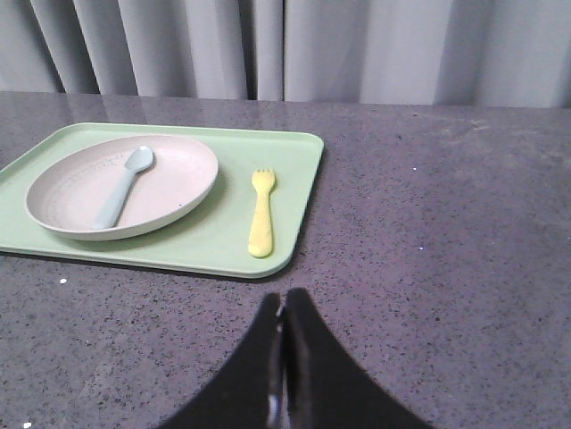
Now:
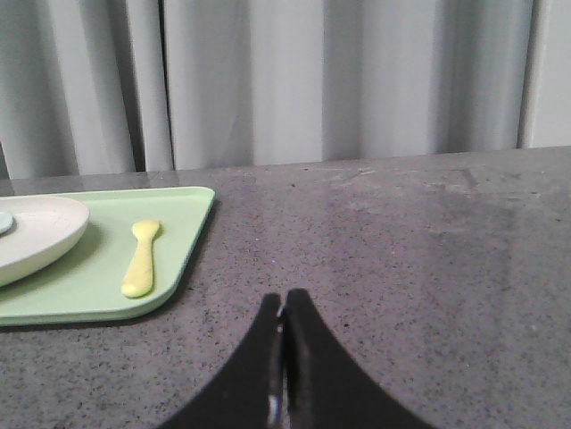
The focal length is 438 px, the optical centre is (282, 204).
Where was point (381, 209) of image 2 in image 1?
[488, 183]
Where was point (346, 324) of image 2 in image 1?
[437, 319]
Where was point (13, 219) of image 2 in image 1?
[153, 155]
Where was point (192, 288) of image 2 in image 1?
[304, 253]
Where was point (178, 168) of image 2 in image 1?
[287, 99]
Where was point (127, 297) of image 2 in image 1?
[252, 256]
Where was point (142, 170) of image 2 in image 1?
[253, 97]
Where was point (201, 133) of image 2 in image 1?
[312, 66]
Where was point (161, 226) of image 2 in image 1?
[275, 178]
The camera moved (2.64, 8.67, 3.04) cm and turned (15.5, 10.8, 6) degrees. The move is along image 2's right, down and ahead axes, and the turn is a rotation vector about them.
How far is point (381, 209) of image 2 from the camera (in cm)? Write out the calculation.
In image 1: (488, 183)
Lens distortion: small
With the camera's turn undone = (488, 183) rotated by (-15.5, -10.8, -6) degrees = (400, 284)
Disparity in y = 284 − 209 = 75 px
Pixels from centre = 284 − 204 = 80 px
Depth = (focal length × move down − pixels from centre × move ahead) / disparity = (438 × 8.67 − 80 × 3.04) / 75 = (3797.46 − 243.2) / 75 = 3554.26 / 75 = 47.4 cm
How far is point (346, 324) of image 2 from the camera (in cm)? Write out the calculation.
In image 1: (437, 319)
Lens distortion: small
With the camera's turn undone = (437, 319) rotated by (-15.5, -10.8, -6) degrees = (378, 434)
Disparity in y = 434 − 324 = 110 px
Pixels from centre = 434 − 204 = 230 px
Depth = (focal length × move down − pixels from centre × move ahead) / disparity = (438 × 8.67 − 230 × 3.04) / 110 = (3797.46 − 699.2) / 110 = 3098.26 / 110 = 28.2 cm
